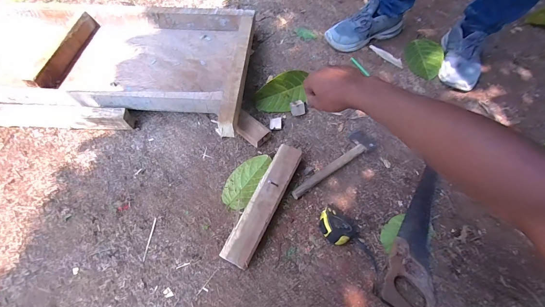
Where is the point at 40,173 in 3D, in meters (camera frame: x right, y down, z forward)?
(-0.597, 0.050, 0.702)

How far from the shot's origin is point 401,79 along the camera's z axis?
0.86 m

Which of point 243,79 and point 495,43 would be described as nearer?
point 243,79

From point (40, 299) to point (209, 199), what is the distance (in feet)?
1.26

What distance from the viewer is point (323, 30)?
0.96m

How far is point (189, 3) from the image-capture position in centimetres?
107.3

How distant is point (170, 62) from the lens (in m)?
0.83

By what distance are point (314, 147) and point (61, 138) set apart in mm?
699

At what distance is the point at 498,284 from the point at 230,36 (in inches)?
37.73

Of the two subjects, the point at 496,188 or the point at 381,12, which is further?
the point at 381,12

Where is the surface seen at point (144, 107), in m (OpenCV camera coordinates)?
(-0.348, -0.124, 0.742)

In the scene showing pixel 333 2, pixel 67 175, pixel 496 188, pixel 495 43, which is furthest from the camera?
pixel 333 2

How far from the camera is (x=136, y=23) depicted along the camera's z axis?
3.049 feet

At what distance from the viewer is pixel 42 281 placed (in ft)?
1.89

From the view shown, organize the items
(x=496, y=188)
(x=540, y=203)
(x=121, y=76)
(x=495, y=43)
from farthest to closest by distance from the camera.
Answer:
1. (x=495, y=43)
2. (x=121, y=76)
3. (x=496, y=188)
4. (x=540, y=203)

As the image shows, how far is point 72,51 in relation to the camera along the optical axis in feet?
2.81

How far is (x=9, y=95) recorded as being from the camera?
29.34 inches

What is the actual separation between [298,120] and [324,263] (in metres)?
0.39

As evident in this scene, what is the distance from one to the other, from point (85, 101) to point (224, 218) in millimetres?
489

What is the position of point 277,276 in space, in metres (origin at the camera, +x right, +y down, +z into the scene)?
(0.011, 0.260, 0.582)

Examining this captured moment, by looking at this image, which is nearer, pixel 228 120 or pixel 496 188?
pixel 496 188

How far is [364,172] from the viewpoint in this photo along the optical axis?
27.81 inches

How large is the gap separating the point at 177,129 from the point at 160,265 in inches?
13.87
